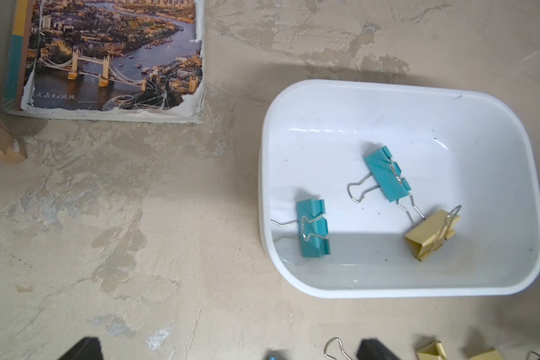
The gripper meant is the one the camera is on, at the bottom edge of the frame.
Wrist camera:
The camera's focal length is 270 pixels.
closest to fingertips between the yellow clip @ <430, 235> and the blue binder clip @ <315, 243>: blue binder clip
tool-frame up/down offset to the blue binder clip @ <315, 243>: down 5.7 cm
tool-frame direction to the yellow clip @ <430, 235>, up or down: down
